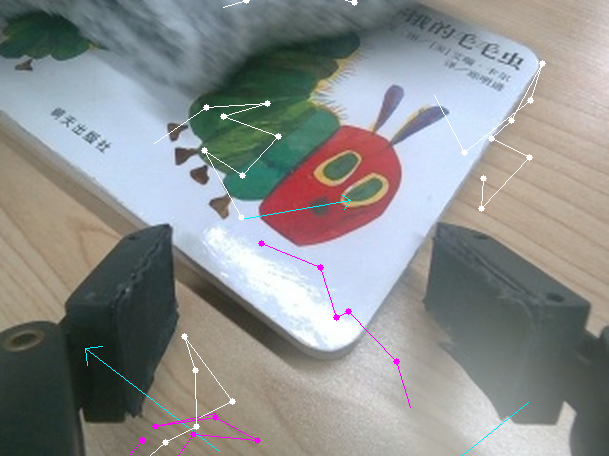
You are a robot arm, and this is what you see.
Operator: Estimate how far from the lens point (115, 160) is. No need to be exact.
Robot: About 122 mm
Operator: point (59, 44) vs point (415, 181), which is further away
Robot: Point (59, 44)
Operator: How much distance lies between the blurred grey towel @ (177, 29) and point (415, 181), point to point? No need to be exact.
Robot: About 84 mm
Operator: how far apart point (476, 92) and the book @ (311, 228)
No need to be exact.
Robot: About 74 mm
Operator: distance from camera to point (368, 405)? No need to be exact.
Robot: About 97 mm
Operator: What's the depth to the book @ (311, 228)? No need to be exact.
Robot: About 112 mm
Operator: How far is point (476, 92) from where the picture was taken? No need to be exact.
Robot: About 138 mm
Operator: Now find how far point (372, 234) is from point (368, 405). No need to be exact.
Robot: About 42 mm
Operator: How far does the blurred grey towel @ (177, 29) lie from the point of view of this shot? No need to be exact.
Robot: About 121 mm
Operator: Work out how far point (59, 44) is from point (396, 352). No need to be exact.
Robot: About 158 mm
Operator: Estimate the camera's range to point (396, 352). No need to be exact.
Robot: About 104 mm
